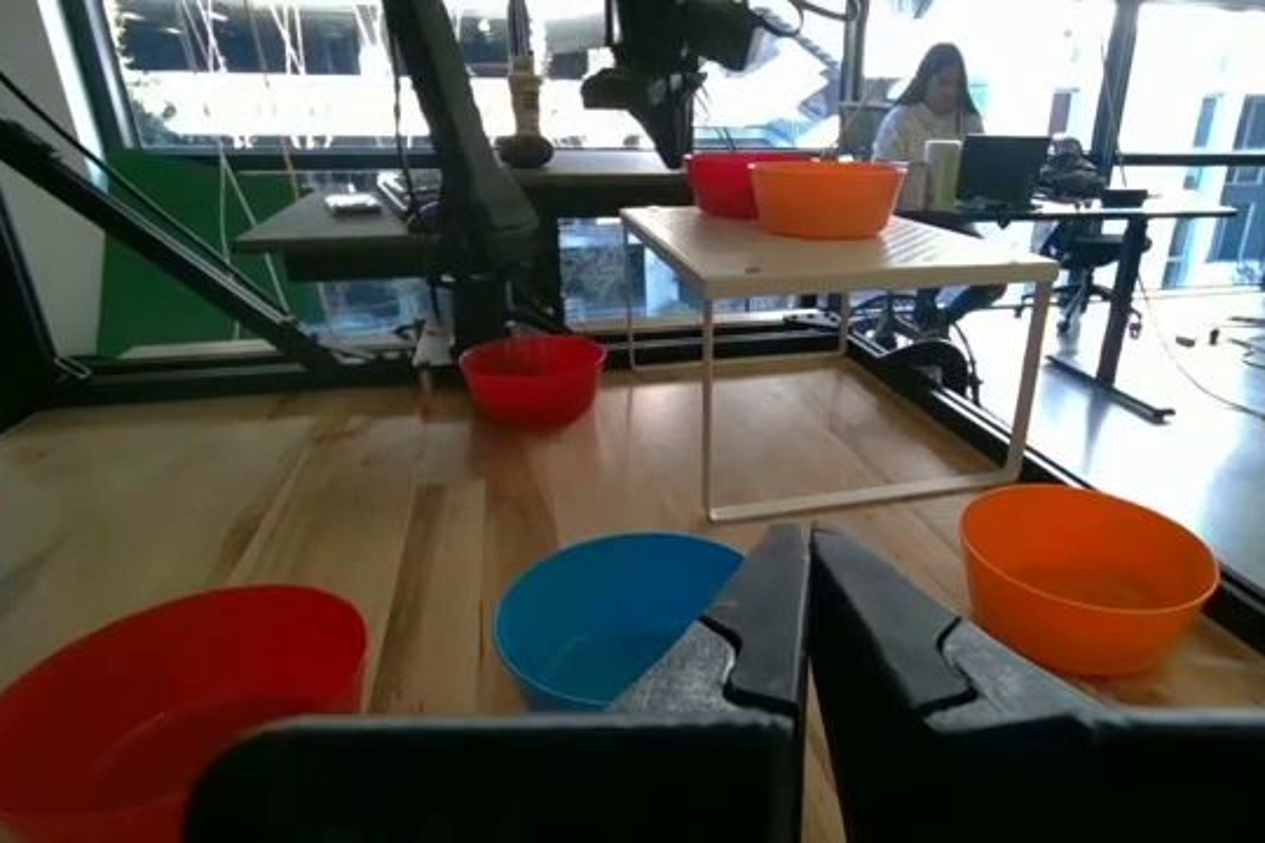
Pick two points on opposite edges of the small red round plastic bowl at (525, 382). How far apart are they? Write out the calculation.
Real size ≈ 10.1 cm
Opposite edges: (467, 381), (598, 381)
Size in pixels = 598 - 467 = 131 px
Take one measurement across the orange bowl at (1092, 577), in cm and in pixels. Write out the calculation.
Real size ≈ 10.8 cm
Opposite edges: (963, 543), (1194, 620)
Size in pixels = √((1194 - 963)² + (620 - 543)²) = 243 px
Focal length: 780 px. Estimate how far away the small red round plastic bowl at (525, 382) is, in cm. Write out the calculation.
Distance = focal length × real size / size in pixels = 780 × 10.1 / 131 = 60.1 cm
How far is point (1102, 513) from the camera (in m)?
0.415
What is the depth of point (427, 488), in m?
0.521
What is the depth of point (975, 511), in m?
0.405
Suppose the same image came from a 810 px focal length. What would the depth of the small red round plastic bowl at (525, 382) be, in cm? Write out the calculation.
Distance = focal length × real size / size in pixels = 810 × 10.1 / 131 = 62.5 cm
